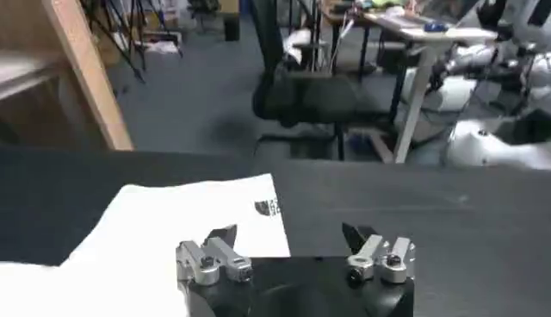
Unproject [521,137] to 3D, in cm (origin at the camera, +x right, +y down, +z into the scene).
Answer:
(135.4, -13.8, 154.1)

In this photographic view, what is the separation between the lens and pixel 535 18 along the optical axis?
1.199m

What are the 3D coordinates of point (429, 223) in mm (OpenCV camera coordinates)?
(162, 65, 299)

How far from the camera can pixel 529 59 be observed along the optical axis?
0.974 meters

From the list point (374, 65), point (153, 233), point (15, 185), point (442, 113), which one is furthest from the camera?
point (374, 65)

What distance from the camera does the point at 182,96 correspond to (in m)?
2.817

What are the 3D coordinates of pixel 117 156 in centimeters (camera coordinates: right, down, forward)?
(-23.3, -0.9, 40.6)

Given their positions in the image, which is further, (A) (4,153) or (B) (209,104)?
(B) (209,104)

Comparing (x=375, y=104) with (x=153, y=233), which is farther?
(x=375, y=104)

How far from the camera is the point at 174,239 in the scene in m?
0.281

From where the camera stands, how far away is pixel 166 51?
4147mm

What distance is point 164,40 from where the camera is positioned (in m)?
4.396

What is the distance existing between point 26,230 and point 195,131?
200.6 centimetres

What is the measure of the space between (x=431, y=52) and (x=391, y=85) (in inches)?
72.79

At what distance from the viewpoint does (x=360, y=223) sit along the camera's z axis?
298 mm

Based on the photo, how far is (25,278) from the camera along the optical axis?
244 millimetres

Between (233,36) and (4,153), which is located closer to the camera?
(4,153)

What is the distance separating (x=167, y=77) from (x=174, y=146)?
1.571 metres

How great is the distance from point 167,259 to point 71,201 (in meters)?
0.162

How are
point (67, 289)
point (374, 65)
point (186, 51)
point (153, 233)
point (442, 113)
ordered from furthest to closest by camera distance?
point (186, 51), point (374, 65), point (442, 113), point (153, 233), point (67, 289)

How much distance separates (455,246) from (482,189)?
0.119 metres

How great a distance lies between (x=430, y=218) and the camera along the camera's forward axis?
0.304 m

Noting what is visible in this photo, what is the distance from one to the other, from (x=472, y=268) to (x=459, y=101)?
8.386ft
